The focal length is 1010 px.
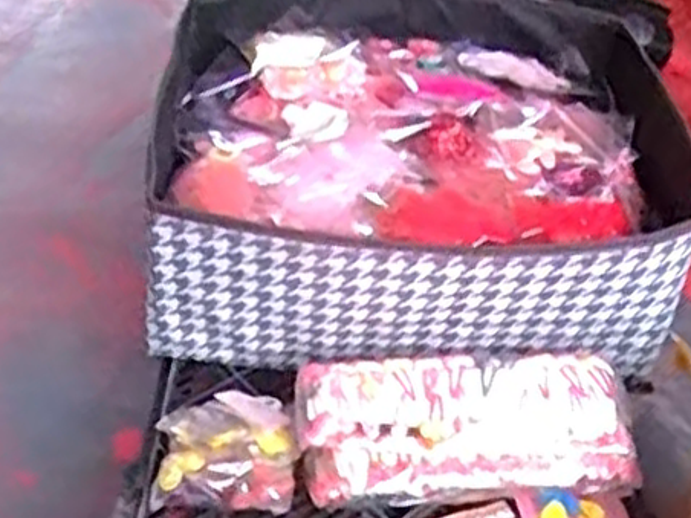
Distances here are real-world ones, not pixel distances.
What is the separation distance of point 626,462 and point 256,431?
0.858 ft

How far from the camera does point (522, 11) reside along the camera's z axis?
0.966 meters

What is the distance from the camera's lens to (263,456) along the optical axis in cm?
70.5

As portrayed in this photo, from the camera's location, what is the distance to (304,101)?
2.623 ft

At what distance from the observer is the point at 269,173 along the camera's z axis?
74.0 centimetres

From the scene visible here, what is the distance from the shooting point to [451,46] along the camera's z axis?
935 mm

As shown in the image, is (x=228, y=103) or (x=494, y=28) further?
(x=494, y=28)

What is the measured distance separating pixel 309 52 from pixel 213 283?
0.848 ft

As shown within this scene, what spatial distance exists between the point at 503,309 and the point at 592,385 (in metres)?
0.082

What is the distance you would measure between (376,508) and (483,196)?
24.4 centimetres

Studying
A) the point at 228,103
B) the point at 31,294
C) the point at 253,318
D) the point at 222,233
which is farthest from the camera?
the point at 31,294

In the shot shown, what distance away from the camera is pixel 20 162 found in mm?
1374

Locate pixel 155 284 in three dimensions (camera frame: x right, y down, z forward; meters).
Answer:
(-0.139, 0.019, 0.731)

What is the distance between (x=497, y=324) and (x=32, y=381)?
52.0 cm

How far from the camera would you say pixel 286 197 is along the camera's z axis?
0.720 m

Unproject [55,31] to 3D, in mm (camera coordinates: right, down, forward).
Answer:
(-457, -359, 1588)

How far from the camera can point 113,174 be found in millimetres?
1302

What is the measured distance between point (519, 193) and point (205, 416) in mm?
285

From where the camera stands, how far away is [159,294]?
0.740 metres

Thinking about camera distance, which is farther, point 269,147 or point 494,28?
point 494,28

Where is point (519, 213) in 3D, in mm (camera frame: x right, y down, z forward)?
(126, -33, 739)

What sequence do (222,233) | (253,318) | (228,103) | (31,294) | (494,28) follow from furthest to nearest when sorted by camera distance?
(31,294) → (494,28) → (228,103) → (253,318) → (222,233)
